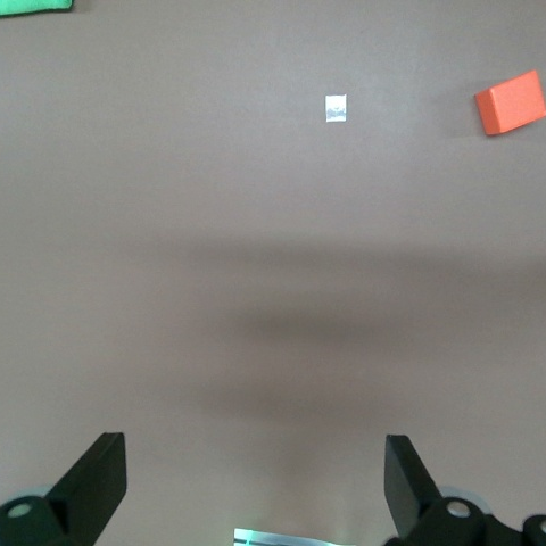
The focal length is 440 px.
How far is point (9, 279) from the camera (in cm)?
63.0
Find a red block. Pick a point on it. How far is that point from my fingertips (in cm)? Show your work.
Where the fingertips would meet: at (256, 444), depth ≈ 16.4 cm
Red block: at (510, 105), depth ≈ 47.3 cm
Ahead = object depth - fingertip depth = 47.3 - 16.4 = 30.9 cm
Right of the fingertips ≈ 25.4 cm
Down from the fingertips ≈ -24.9 cm
Straight-line distance = sqrt(ahead^2 + right^2 + down^2) = sqrt(30.9^2 + 25.4^2 + (-24.9)^2) = 47.1 cm
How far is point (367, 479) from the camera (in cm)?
66.8
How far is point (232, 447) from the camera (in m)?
0.676
